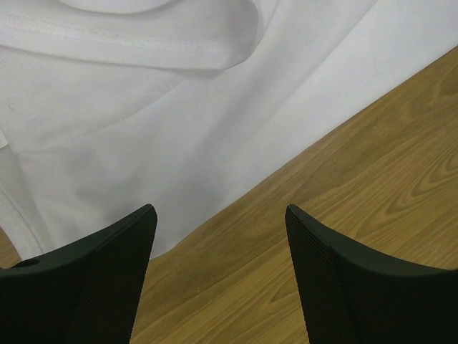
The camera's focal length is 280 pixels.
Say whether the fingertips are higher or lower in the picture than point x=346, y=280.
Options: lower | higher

higher

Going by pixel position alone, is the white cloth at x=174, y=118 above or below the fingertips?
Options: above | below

above

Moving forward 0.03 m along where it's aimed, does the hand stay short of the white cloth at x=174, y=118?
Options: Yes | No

Yes

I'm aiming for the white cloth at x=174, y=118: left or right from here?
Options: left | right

left

